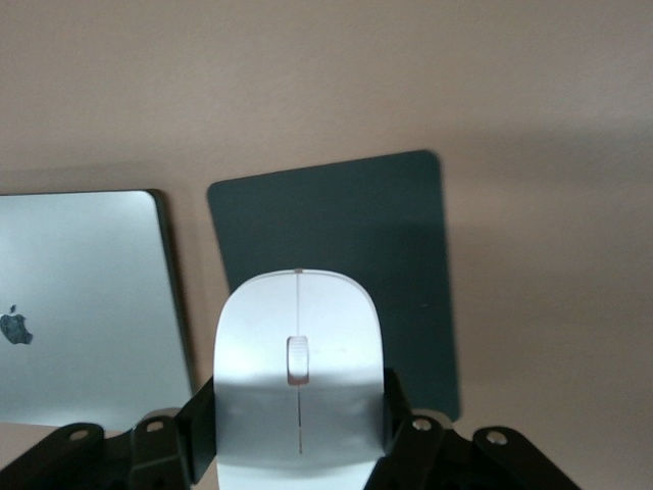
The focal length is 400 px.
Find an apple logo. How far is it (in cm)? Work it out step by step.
Location: (12, 324)
Edges: (5, 315), (27, 343)
Span in the image = √((27 − 5)² + (343 − 315)²) = 36 px
True span ≈ 2.9 cm
Depth = focal length × true span ÷ span in the image = 400 × 2.9 ÷ 36 = 32.2 cm
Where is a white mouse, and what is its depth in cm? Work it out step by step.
Location: (298, 373)
Edges: (214, 379), (383, 379)
Span in the image = 383 − 214 = 169 px
True span ≈ 5.8 cm
Depth = focal length × true span ÷ span in the image = 400 × 5.8 ÷ 169 = 13.7 cm
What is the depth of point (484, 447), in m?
0.102
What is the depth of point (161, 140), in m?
0.275
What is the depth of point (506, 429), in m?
0.108
